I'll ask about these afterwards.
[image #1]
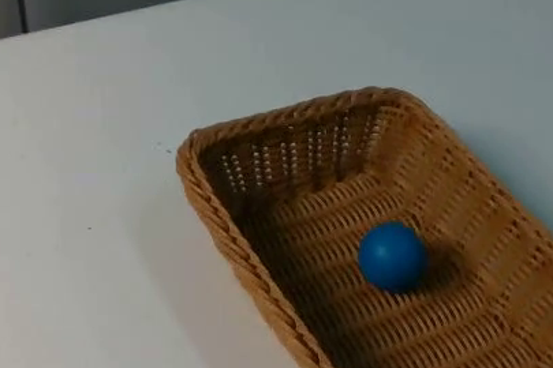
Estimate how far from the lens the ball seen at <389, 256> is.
It's about 21in away.

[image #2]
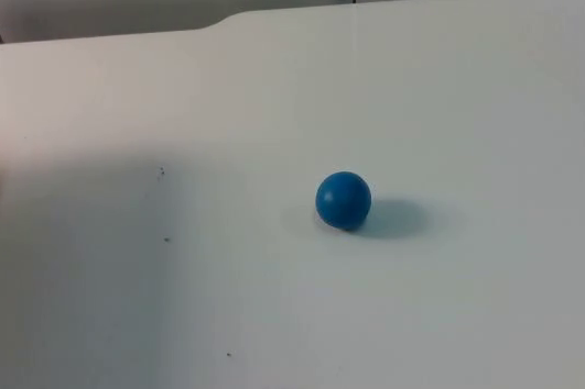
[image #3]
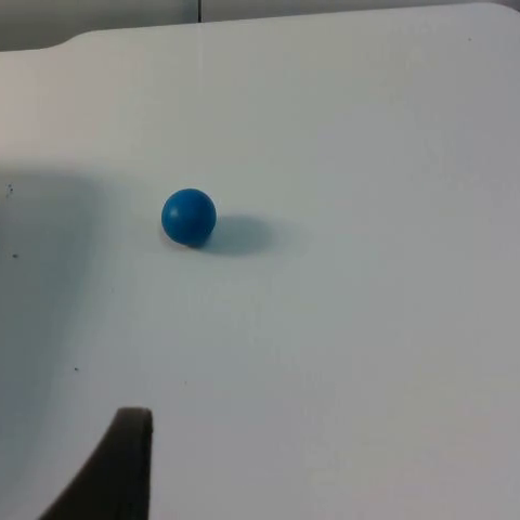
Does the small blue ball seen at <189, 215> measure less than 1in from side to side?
no

